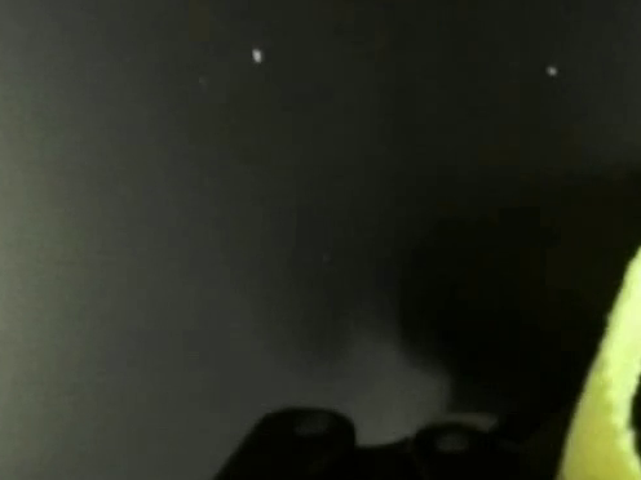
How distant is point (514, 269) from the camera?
153 mm

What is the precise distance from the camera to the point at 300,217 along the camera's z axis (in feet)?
0.505

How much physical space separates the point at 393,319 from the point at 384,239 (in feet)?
0.046

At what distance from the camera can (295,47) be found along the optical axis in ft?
0.480

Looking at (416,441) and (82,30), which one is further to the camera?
(82,30)

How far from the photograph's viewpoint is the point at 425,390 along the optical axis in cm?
16.1

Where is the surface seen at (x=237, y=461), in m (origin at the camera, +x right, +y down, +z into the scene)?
(-0.010, 0.028, 0.120)

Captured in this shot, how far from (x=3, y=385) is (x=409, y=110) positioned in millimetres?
83

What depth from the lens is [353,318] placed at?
0.519ft

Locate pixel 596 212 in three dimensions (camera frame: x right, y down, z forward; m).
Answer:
(0.045, -0.005, 0.149)

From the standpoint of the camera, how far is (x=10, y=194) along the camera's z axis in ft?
0.518

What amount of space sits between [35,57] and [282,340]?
0.058m

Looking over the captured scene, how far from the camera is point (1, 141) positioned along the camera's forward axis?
156 mm

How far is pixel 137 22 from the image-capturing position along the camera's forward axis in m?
0.148

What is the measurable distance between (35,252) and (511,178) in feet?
0.255

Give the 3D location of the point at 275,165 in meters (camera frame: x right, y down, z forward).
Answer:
(-0.007, -0.012, 0.152)

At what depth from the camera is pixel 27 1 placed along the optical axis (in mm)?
149

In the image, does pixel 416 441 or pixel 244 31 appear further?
pixel 244 31

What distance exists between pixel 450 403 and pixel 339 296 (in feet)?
0.089

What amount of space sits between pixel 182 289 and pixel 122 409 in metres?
0.025
